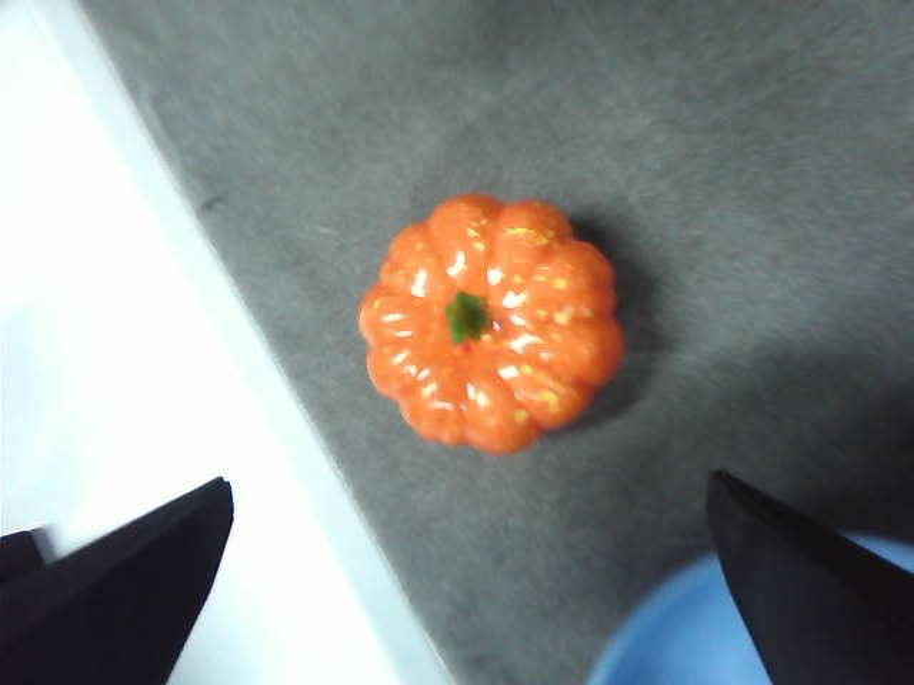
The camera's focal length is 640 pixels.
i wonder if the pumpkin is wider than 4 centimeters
Yes.
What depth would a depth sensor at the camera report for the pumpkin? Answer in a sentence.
The estimated depth of the pumpkin from the camera is 18.9 centimeters.
